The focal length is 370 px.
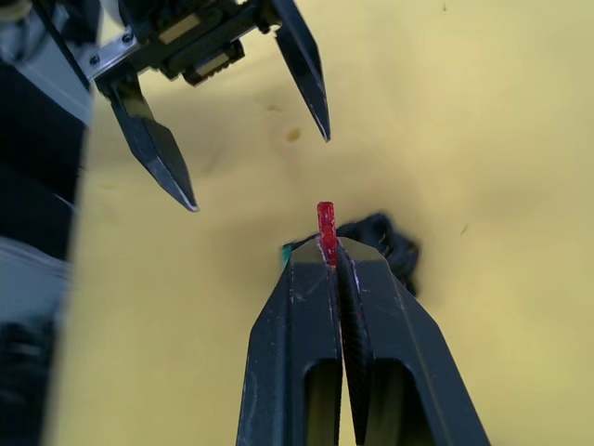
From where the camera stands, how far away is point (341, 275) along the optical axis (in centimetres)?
8.0

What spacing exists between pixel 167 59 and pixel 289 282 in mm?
154

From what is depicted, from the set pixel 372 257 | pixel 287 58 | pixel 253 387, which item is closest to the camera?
pixel 253 387

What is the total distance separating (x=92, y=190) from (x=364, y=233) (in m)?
0.230

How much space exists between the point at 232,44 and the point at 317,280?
0.517ft

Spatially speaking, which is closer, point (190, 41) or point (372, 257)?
point (372, 257)

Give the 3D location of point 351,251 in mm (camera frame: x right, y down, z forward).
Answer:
(12, 7, 83)

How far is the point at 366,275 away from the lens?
0.073 metres

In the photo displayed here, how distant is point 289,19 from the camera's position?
0.163m

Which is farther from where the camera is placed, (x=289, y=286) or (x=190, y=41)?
(x=190, y=41)

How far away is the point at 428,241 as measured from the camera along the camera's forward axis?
7.99 inches

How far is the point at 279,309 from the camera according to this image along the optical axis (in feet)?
0.222

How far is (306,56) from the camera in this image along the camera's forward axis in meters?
0.162

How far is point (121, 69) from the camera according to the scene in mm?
170

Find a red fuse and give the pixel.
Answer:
[327,224]

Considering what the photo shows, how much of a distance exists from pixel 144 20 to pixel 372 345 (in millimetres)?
166

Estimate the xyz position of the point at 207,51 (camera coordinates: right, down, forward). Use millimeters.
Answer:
(-45, -84, 183)

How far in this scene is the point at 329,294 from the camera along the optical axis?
0.227 ft
